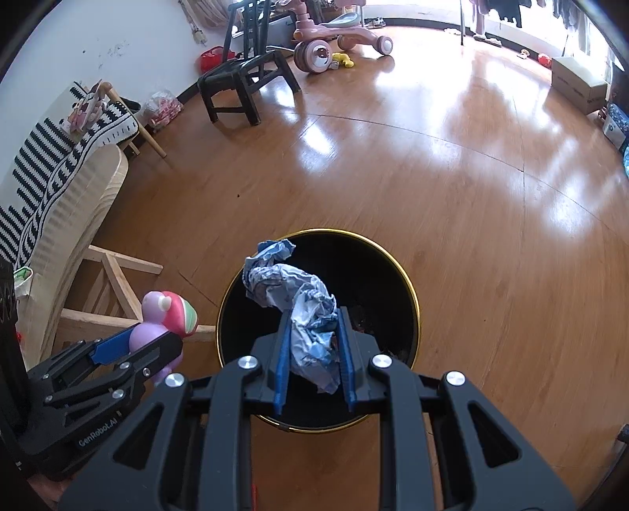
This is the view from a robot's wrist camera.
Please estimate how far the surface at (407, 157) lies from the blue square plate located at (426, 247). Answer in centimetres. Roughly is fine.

not found

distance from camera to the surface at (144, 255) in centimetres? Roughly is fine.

78

